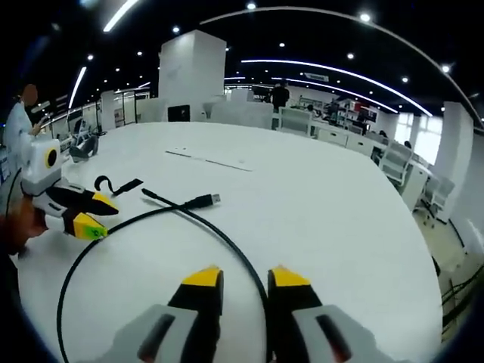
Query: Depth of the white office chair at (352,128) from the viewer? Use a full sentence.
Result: The white office chair at (352,128) has a depth from the camera of 3340 millimetres.
